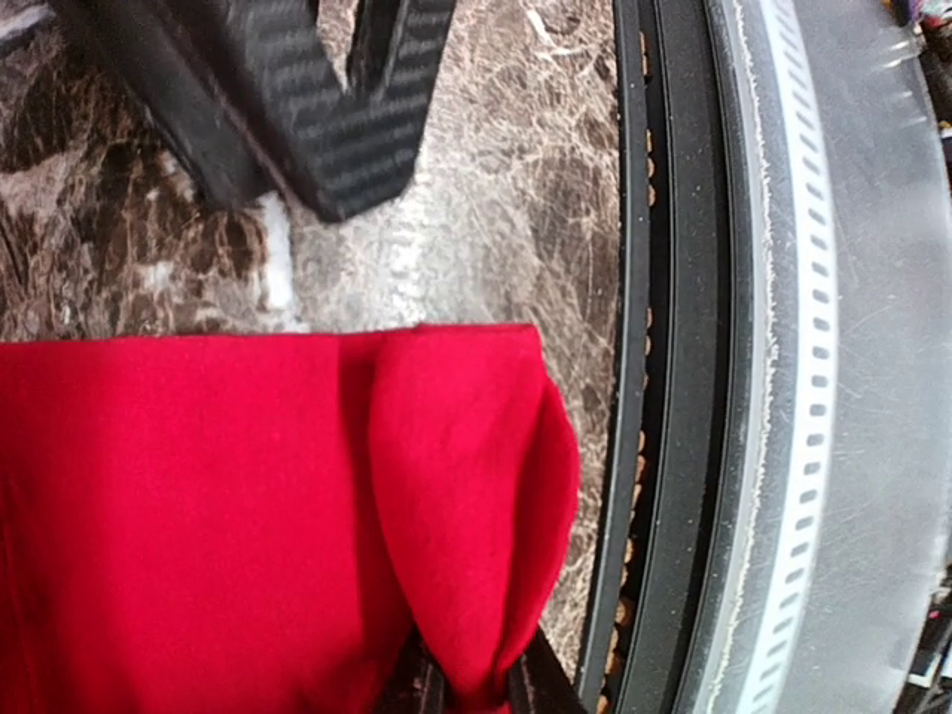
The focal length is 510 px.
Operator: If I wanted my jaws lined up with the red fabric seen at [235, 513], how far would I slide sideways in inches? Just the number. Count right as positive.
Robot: -1.6
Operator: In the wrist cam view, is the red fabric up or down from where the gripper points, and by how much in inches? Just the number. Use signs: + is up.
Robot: 1.2
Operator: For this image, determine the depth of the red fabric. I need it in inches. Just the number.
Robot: 3.0
